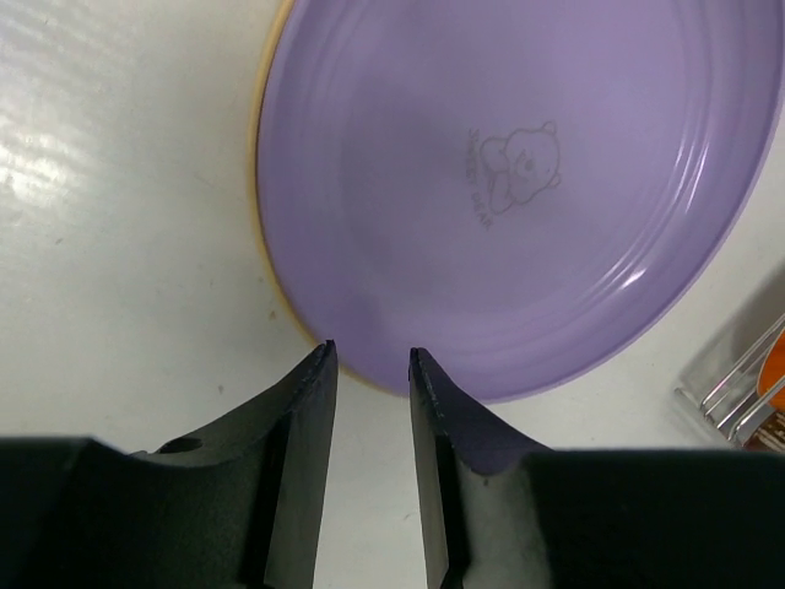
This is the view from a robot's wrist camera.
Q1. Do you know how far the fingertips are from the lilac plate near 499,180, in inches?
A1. 3.6 inches

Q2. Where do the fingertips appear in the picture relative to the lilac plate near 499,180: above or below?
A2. below

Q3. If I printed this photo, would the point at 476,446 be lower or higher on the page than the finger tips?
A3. lower

